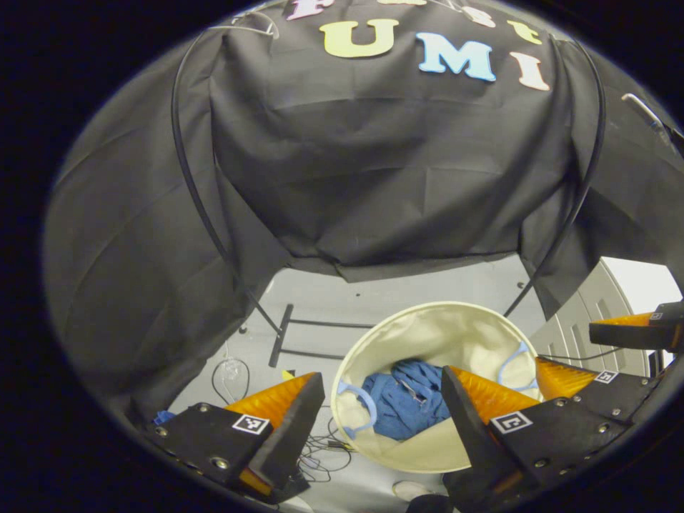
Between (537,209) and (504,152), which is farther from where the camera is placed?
(537,209)

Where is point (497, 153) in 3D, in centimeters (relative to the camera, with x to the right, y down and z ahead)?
(67.3, -54.5, 75.4)

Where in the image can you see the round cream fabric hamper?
[438, 329]

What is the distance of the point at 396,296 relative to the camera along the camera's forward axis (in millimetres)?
1111

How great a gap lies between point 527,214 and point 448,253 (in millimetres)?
539

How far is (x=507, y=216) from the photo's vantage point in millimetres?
967

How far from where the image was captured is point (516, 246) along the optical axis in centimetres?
109.7

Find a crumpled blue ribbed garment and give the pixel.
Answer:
[404, 399]

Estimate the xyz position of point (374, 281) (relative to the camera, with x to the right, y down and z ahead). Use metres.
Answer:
(0.170, 0.155, 1.208)

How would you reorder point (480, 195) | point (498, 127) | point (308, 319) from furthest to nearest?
point (308, 319), point (480, 195), point (498, 127)

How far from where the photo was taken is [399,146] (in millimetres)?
830

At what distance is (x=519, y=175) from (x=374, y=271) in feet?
3.211

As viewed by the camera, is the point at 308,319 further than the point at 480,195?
Yes

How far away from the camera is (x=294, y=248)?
4.181ft

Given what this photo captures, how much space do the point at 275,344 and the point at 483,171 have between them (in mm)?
1374

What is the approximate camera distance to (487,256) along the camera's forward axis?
3.767ft

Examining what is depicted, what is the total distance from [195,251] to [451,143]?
1221mm

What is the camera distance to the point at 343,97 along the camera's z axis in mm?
699

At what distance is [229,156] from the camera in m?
0.894
